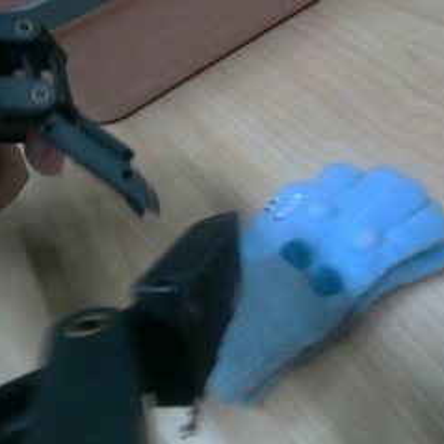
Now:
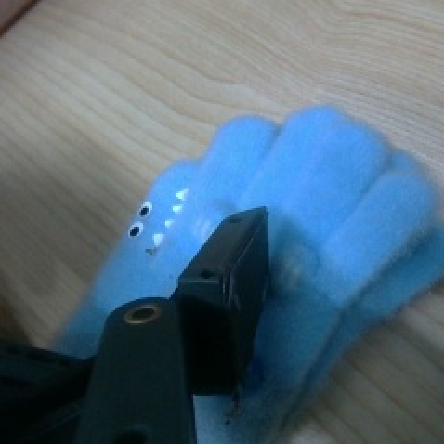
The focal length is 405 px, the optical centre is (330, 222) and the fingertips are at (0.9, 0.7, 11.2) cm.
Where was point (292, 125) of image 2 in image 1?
[370, 174]
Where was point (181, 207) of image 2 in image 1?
[296, 202]
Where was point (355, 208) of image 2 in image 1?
[405, 221]
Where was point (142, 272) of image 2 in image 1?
[268, 228]
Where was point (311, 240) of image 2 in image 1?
[377, 229]
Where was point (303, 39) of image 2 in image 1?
[381, 123]
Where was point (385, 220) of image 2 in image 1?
[422, 230]
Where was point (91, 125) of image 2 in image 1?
[237, 148]
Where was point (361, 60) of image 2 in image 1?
[415, 142]
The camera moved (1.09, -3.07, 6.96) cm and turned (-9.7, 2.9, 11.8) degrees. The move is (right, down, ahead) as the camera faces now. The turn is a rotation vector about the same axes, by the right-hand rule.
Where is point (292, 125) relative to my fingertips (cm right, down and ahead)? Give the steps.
Same point in image 1: (370, 174)
Lens distortion: small
Without the rotation = (370, 174) rotated by (9.7, -2.9, -11.8) degrees = (332, 98)
Parallax in x = 332 − 292 = 40 px
Pixels from centre = 332 − 330 = 2 px
Depth = (focal length × move right − pixels from centre × move ahead) / parallax = (405 × 1.09 − 2 × 6.96) / 40 = (441.45 − 13.92) / 40 = 427.53 / 40 = 10.7 cm
Right of the camera = (x − centre x) × depth / focal length = (292 − 330) × 10.7 / 405 = -1.0 cm
Down from the camera = (y − centre y) × depth / focal length = (125 − 222) × 10.7 / 405 = -2.6 cm
From the fingertips = (right, down, depth) − fingertips = (-1.0, -2.6, 10.7) − (0.9, 0.7, 11.2) = (-1.9, -3.3, -0.5) cm
Would the fingertips close on that exact spot? no
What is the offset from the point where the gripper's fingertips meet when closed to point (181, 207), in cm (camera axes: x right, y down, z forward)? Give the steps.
Same point in image 1: (296, 202)
Lens distortion: small
Without the rotation = (296, 202) rotated by (9.7, -2.9, -11.8) degrees = (264, 142)
Parallax in x = 264 − 181 = 83 px
Pixels from centre = 264 − 330 = -66 px
Depth = (focal length × move right − pixels from centre × move ahead) / parallax = (405 × 1.09 − (-66) × 6.96) / 83 = (441.45 − (-459.36)) / 83 = 900.81 / 83 = 10.9 cm
Right of the camera = (x − centre x) × depth / focal length = (181 − 330) × 10.9 / 405 = -4.0 cm
Down from the camera = (y − centre y) × depth / focal length = (207 − 222) × 10.9 / 405 = -0.4 cm
From the fingertips = (right, down, depth) − fingertips = (-4.0, -0.4, 10.9) − (0.9, 0.7, 11.2) = (-4.9, -1.1, -0.3) cm
Would the fingertips close on that exact spot? maybe
